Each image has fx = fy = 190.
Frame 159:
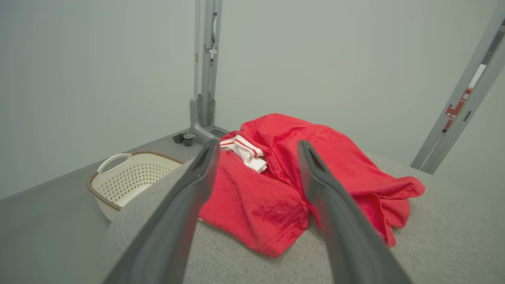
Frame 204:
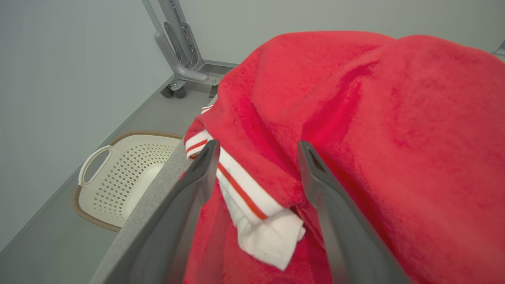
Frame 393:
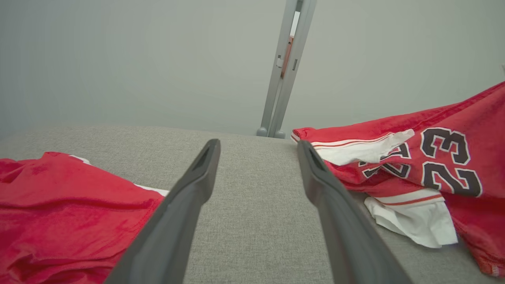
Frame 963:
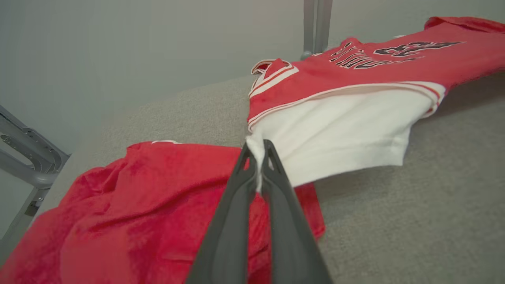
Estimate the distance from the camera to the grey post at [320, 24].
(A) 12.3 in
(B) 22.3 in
(B) 22.3 in
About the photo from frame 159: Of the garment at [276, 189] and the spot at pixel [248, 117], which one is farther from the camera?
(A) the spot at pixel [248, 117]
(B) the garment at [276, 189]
(A) the spot at pixel [248, 117]
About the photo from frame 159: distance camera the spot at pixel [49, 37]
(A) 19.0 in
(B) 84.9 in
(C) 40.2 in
(A) 19.0 in
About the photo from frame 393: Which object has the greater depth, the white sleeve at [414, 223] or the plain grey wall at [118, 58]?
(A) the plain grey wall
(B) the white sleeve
(A) the plain grey wall
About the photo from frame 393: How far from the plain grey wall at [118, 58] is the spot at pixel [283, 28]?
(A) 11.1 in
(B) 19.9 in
(B) 19.9 in
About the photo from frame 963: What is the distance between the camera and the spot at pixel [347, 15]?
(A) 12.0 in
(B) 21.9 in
(B) 21.9 in
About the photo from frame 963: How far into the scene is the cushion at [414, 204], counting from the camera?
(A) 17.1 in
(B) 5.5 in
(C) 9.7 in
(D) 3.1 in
(B) 5.5 in
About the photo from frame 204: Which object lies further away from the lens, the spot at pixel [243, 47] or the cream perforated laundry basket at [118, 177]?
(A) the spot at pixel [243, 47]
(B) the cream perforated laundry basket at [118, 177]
(A) the spot at pixel [243, 47]
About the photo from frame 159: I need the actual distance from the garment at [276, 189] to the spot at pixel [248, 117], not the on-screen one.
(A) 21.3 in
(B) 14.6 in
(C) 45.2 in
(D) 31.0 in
(D) 31.0 in
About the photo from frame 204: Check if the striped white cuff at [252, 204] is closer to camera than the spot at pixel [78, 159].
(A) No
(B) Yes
(B) Yes
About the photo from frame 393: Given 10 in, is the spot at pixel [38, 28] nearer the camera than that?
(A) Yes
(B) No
(B) No
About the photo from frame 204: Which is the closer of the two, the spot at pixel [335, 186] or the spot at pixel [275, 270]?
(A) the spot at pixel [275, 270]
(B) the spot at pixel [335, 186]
(B) the spot at pixel [335, 186]
